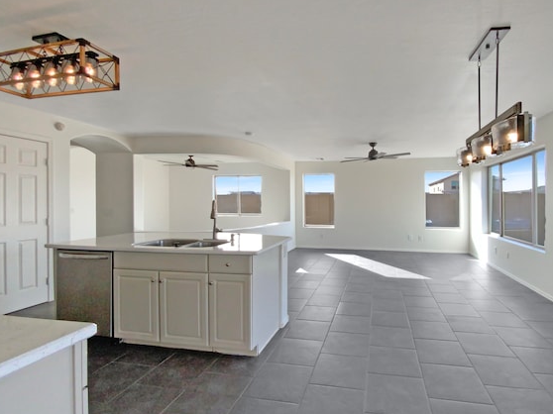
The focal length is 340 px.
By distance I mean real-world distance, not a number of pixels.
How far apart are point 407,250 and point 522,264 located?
11.2 feet

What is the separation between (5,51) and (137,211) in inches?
135

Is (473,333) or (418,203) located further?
(418,203)

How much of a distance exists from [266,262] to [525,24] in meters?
2.41

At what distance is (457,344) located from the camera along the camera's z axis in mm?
2831

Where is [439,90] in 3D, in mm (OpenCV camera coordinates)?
(1607, -1141, 3324)

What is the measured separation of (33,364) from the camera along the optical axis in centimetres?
90

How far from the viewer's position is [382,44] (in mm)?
2390

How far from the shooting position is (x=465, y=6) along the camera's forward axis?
6.26ft

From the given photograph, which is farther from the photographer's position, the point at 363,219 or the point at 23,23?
the point at 363,219

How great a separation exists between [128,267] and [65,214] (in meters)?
2.25

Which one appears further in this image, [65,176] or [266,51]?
[65,176]

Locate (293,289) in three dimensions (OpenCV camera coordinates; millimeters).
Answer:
(249, 1161, 4713)

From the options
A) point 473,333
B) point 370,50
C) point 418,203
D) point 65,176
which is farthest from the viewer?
point 418,203

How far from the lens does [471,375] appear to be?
2.30m

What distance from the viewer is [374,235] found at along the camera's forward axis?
28.1 feet

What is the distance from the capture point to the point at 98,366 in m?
2.53

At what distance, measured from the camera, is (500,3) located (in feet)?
6.12

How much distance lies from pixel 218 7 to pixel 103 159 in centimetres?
477

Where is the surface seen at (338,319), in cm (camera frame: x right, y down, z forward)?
(65, 118, 351)

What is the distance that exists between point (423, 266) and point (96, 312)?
549 cm

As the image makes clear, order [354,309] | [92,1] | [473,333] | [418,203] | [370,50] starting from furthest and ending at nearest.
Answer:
[418,203] → [354,309] → [473,333] → [370,50] → [92,1]

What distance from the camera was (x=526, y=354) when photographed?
8.55 feet
